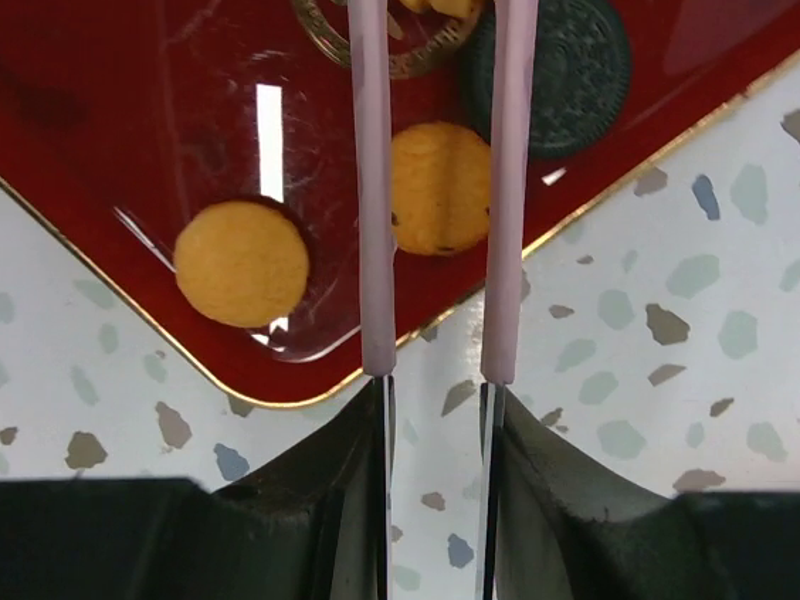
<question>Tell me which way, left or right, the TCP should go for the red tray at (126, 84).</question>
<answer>The red tray is positioned to the gripper's left.</answer>
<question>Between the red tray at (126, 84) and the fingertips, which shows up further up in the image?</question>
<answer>The red tray at (126, 84) is further up in the image.</answer>
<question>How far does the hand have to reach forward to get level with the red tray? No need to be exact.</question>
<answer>Along the gripper's pointing direction, the red tray lies ahead of the fingertips by 75 mm.</answer>
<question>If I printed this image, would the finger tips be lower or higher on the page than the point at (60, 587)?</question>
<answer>The finger tips are higher in the image.</answer>
